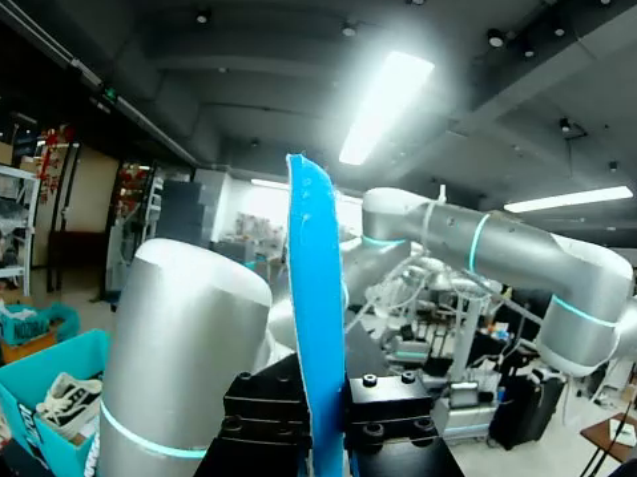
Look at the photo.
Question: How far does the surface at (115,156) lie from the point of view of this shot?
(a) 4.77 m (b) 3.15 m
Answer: b

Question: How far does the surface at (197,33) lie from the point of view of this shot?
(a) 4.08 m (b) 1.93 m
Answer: b

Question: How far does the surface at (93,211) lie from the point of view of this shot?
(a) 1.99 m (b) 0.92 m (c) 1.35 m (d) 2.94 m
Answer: d

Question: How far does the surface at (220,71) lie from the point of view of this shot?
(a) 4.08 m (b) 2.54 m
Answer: b

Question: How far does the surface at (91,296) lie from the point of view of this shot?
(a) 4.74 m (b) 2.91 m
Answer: b

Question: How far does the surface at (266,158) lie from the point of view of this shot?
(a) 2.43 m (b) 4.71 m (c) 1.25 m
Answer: b

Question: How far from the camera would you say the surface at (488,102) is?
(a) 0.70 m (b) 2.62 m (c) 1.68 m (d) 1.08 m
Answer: c

